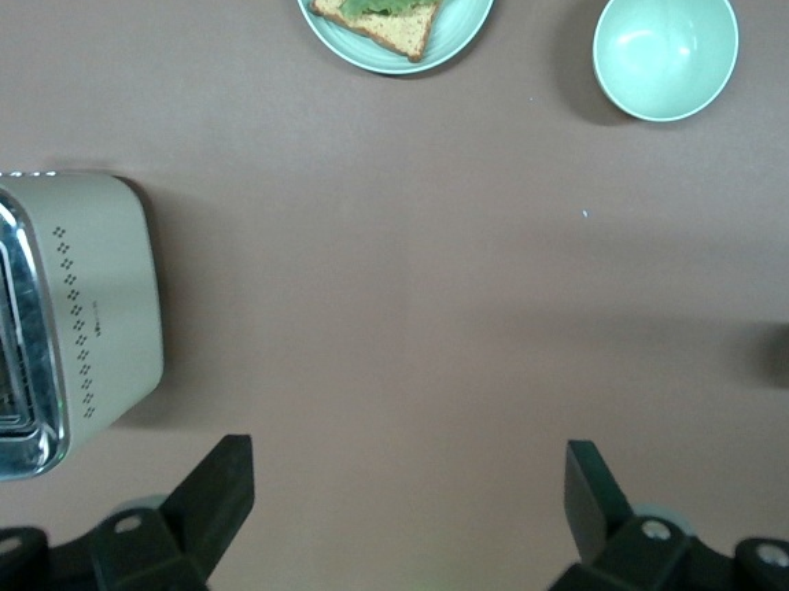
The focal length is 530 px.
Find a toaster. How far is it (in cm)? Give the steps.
Pixel: (80, 320)
Edge pixels: (81, 173), (81, 443)
Size in the image = 443 - 173 = 270 px
True size ~ 24.7 cm
Distance from the camera = focal length * true size / size in the image = 530 * 24.7 / 270 = 48.5 cm
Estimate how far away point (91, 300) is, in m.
0.462
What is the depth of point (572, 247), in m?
0.579
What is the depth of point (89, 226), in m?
0.468
